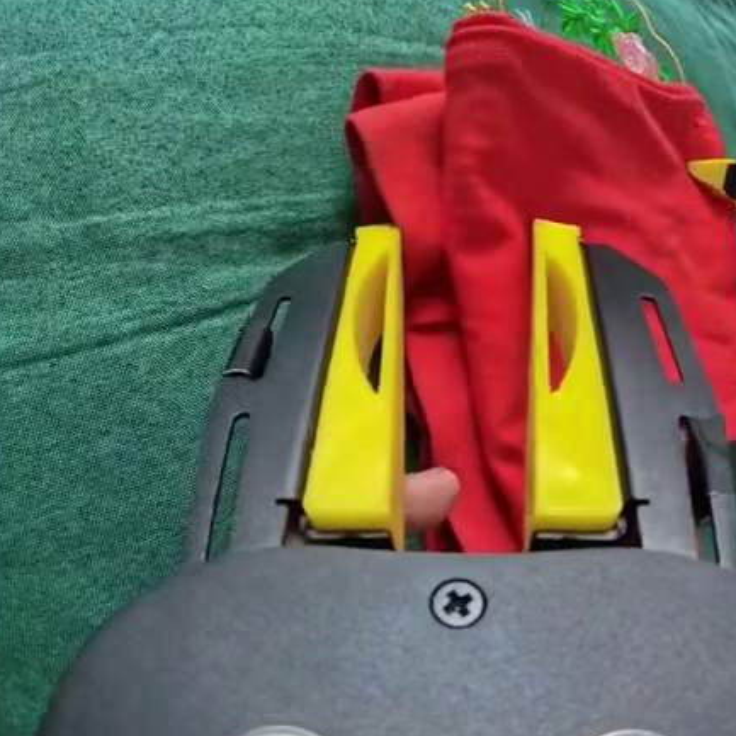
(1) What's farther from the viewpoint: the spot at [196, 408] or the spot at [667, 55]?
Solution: The more distant is the spot at [667, 55].
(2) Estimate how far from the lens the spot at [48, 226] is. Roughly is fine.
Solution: Estimated at 18 centimeters.
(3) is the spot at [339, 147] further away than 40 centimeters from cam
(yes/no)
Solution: no
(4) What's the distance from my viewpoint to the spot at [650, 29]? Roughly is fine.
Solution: Roughly 40 centimeters.
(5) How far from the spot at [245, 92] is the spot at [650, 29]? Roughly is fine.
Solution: I'd say 51 centimeters.
